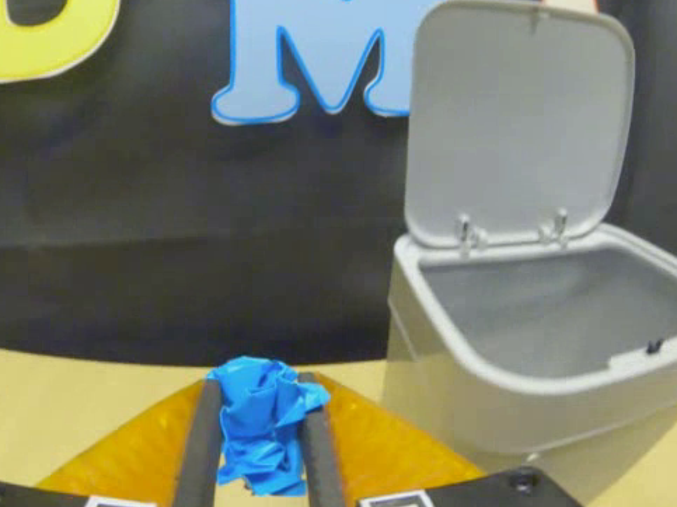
Camera distance of the point at 571,241 (centimeters)? Number only.
38.4
quick check: the point at 275,453 or the point at 56,60 closer to cam?
point at 275,453
For this image, is the camera closer to the point at 339,499 or not, when compared with the point at 264,188?
Yep.
